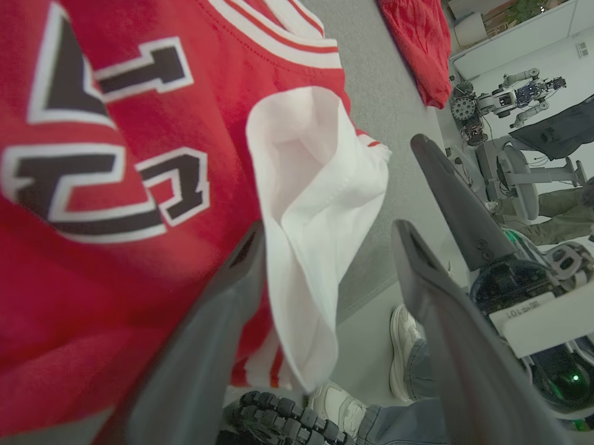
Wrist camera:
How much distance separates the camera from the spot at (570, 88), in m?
2.323 m
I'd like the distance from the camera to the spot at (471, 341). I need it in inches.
2.3 in
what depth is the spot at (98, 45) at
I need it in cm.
7.4 cm
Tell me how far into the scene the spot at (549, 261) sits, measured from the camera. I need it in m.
0.133 m
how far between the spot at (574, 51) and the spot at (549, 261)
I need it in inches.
135.5 in
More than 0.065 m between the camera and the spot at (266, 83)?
yes
